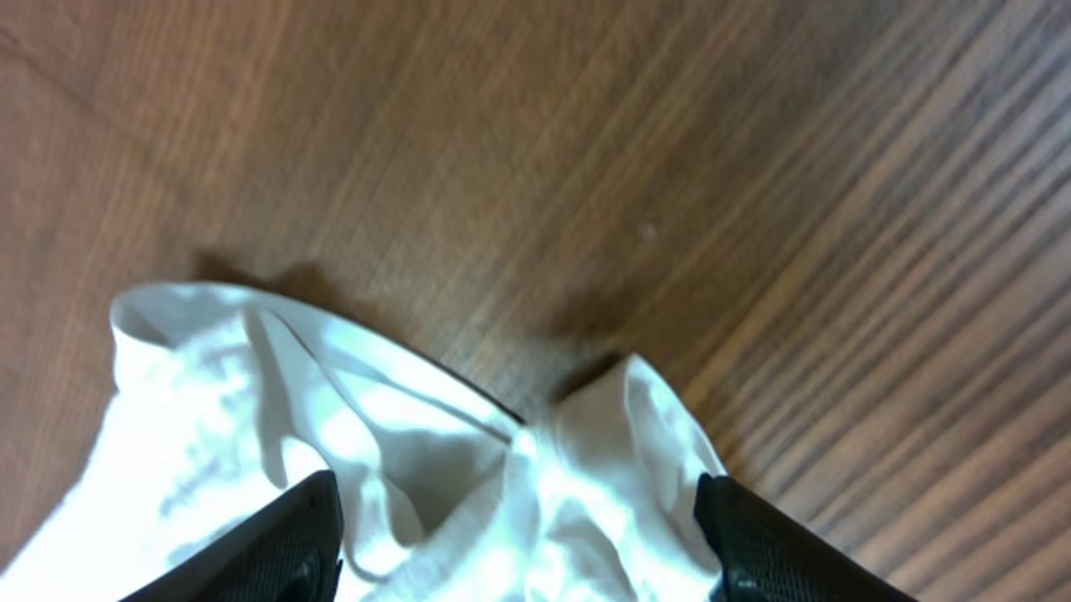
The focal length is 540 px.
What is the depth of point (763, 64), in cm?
9.9
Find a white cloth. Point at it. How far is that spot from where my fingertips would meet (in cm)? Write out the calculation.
Where the fingertips would meet: pixel (529, 498), depth ≈ 9.5 cm
White cloth: pixel (504, 510), depth ≈ 11.3 cm
Forward = object depth - fingertip depth = 11.3 - 9.5 = 1.8 cm
Right of the fingertips ≈ -0.5 cm
Down from the fingertips ≈ 0.9 cm
Total distance = √(forward² + right² + down²) = √(1.8² + (-0.5)² + 0.9²) = 2.1 cm
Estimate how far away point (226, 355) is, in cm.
12.5
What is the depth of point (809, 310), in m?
0.108
